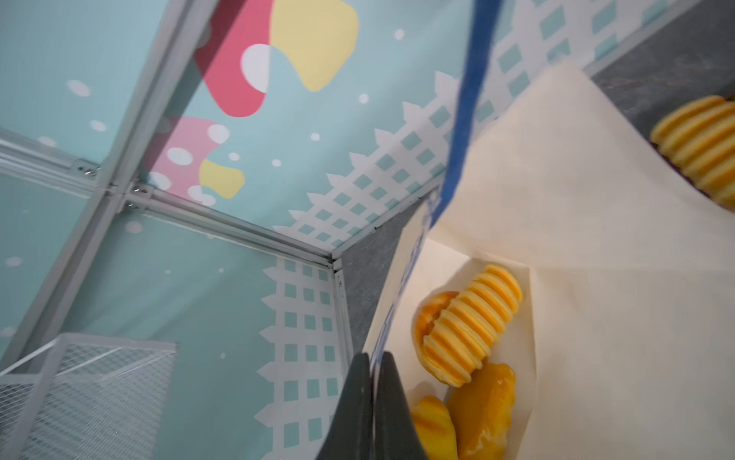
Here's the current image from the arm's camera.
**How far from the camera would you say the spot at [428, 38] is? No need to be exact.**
The spot at [428, 38] sits about 335 mm away.

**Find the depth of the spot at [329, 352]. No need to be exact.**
Its depth is about 567 mm.

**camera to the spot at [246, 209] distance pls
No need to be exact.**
I'd estimate 503 mm.

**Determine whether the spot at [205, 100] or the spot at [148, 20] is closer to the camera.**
It's the spot at [148, 20].

